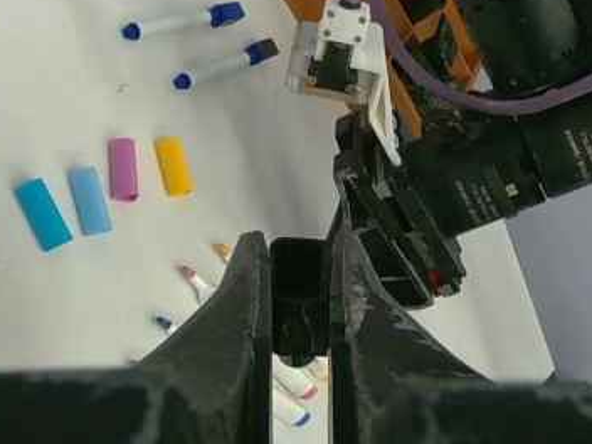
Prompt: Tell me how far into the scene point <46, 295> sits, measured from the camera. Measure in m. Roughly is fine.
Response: 0.28

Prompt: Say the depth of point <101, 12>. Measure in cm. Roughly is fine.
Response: 35

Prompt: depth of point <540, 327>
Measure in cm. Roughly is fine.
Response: 81

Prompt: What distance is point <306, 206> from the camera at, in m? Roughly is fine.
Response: 0.45

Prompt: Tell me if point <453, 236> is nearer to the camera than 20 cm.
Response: Nope

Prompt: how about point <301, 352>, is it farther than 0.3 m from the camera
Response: Nope

